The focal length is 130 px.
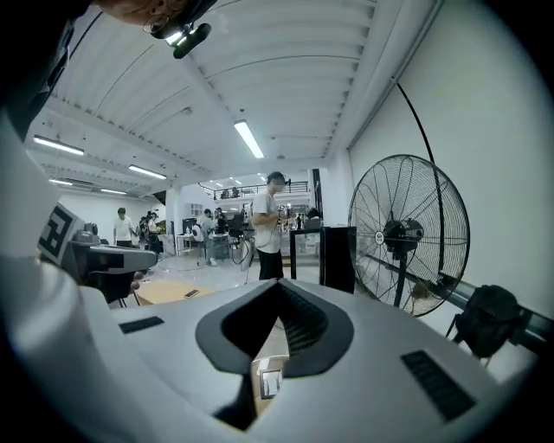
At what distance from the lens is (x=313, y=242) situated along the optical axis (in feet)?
4.566

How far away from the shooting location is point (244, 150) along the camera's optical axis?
3066mm

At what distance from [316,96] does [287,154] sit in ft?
6.493

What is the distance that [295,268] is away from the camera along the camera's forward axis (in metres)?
1.288

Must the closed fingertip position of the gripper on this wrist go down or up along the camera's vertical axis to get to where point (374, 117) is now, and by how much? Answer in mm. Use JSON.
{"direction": "up", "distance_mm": 1508}

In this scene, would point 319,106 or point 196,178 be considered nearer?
point 319,106

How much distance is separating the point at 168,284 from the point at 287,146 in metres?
3.549

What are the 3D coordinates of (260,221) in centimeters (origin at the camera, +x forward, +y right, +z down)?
(138.9, -22.0, 5.8)

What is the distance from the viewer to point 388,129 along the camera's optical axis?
3.946 ft

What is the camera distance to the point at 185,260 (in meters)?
3.468

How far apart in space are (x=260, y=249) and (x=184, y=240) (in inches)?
171.83

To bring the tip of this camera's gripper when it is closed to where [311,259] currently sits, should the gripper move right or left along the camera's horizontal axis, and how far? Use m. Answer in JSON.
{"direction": "right", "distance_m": 0.345}

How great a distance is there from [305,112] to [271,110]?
60.5 centimetres

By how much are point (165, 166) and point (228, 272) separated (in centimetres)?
351.3

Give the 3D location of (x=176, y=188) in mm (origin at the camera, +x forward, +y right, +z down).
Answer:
(4242, -4070, -1069)

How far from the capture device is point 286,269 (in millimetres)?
2920

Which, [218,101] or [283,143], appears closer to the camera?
[218,101]

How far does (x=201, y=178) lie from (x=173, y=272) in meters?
3.196

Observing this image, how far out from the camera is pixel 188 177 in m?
4.071

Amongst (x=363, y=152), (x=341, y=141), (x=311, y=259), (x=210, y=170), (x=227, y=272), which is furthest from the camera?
(x=210, y=170)

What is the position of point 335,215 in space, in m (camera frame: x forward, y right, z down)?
(3.328, 1.460, -0.016)

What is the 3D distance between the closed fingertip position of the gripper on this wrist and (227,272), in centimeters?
321.0

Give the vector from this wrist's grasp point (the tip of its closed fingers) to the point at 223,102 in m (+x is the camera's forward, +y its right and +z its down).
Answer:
(1.429, -0.866, -1.791)

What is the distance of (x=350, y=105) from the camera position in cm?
155.2

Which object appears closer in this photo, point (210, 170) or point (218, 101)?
point (218, 101)

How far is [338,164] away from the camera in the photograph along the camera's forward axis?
2.750 m

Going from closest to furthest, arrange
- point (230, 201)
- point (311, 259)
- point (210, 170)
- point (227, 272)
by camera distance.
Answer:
1. point (311, 259)
2. point (227, 272)
3. point (210, 170)
4. point (230, 201)
